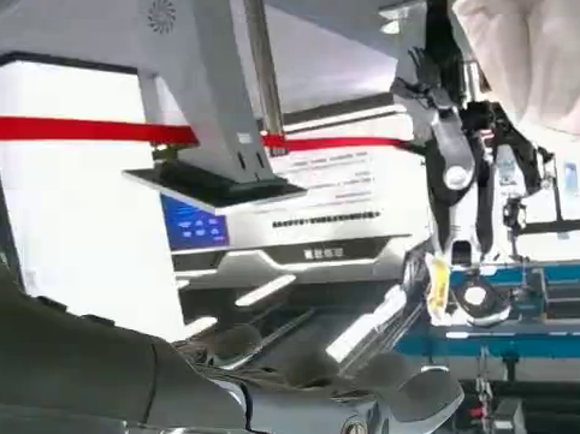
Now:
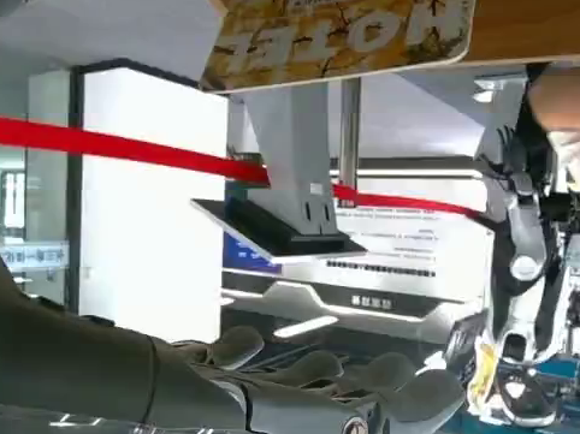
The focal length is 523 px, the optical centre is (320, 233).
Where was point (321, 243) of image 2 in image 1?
[260, 188]
